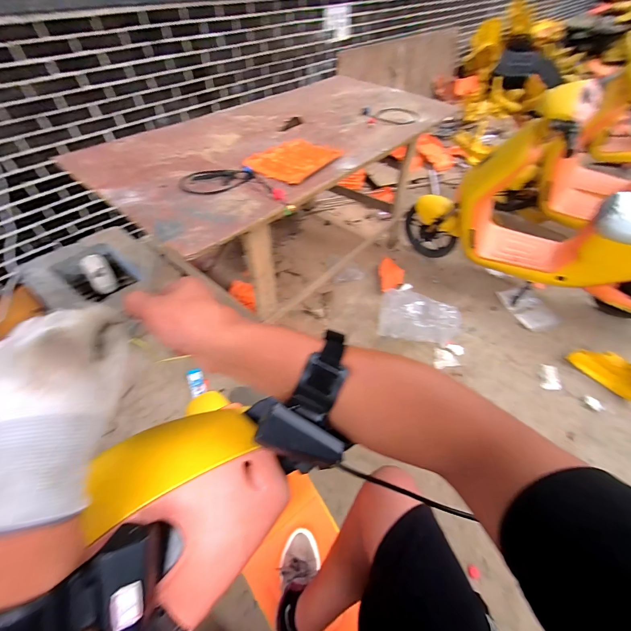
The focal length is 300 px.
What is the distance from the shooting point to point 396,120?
4.879 feet

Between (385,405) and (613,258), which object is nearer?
(385,405)

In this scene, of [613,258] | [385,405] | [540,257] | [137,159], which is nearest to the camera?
[385,405]

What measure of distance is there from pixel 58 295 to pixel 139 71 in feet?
4.275

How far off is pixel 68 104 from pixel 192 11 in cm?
86.7

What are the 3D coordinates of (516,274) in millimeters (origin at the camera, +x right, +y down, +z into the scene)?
(1170, -238, 1720)

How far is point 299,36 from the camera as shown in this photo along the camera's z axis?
2.126 meters

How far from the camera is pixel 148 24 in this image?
153.1 cm

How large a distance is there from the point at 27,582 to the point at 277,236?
2032 mm

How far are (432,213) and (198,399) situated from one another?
155.9 cm

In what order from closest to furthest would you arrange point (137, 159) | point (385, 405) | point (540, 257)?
point (385, 405) < point (137, 159) < point (540, 257)

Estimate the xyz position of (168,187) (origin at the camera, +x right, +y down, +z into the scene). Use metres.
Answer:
(-0.518, -0.449, 1.038)

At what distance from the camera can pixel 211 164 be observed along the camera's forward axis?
116.8 centimetres

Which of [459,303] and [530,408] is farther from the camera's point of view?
[459,303]

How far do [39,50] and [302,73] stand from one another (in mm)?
1666

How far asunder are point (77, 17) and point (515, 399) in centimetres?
272.5

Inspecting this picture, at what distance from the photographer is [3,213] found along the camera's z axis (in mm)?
1343

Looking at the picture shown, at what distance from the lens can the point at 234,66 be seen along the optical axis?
2003 millimetres

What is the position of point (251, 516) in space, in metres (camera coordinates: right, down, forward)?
(-0.057, 0.178, 0.262)

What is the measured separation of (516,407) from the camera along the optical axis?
1.382 m

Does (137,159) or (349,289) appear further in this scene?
(349,289)

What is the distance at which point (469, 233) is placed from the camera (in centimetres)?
159.0

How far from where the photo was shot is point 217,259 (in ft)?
6.284
